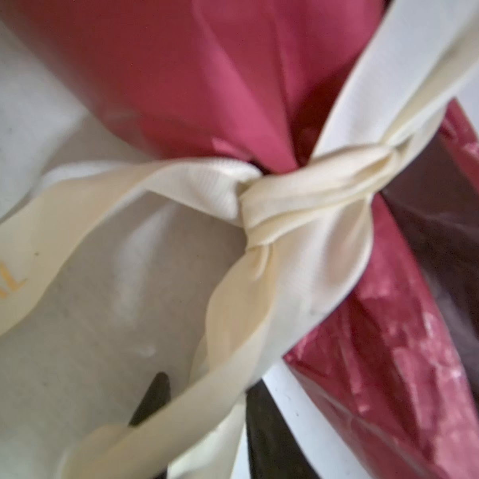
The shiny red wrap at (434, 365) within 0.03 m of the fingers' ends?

No

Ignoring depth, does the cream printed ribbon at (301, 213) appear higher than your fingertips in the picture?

Yes

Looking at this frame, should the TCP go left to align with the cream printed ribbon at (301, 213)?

No

